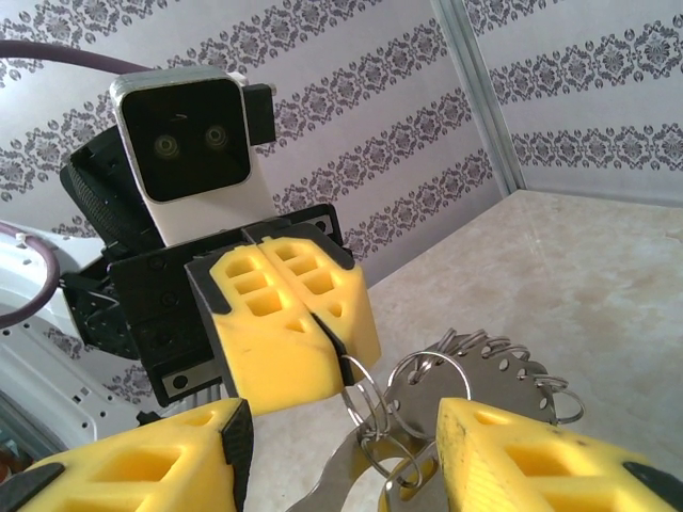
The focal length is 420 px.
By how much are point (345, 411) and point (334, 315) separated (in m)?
0.457

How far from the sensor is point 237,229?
0.563ft

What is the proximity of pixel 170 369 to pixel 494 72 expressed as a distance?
0.818m

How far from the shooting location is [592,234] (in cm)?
61.3

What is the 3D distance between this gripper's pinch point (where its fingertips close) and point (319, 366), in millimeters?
22

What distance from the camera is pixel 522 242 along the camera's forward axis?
2.247 feet

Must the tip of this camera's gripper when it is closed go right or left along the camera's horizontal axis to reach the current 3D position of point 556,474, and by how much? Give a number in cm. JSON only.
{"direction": "right", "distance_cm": 3.6}

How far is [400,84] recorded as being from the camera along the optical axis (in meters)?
0.788

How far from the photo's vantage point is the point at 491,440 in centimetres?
7.0

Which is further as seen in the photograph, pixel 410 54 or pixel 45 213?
pixel 410 54

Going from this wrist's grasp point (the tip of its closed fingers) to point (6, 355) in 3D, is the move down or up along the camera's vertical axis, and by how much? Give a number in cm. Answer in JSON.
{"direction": "down", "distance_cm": 5.6}

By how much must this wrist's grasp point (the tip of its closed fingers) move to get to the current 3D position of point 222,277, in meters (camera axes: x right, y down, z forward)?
(-0.040, -0.030, 0.044)

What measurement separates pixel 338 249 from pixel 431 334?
478mm

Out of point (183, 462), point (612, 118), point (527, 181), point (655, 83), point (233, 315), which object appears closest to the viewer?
point (183, 462)

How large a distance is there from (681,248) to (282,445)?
21.88 inches

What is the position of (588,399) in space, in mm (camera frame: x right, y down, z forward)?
(236, 133, 397)

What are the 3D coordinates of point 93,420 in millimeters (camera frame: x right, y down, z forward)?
(-254, 164, 424)

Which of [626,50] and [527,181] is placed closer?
[626,50]

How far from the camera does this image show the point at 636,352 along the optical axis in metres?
0.414

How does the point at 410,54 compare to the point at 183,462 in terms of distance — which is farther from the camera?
the point at 410,54

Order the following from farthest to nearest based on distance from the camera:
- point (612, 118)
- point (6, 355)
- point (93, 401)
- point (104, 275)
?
point (612, 118) → point (93, 401) → point (6, 355) → point (104, 275)

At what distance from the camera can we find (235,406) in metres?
0.085

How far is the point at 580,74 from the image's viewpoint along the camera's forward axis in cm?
63.4

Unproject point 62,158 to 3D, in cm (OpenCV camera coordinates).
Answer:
(-43.5, -15.9, 64.7)

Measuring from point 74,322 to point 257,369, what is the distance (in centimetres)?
22.8

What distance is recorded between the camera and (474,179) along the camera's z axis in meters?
0.888

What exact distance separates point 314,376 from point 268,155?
0.678 m
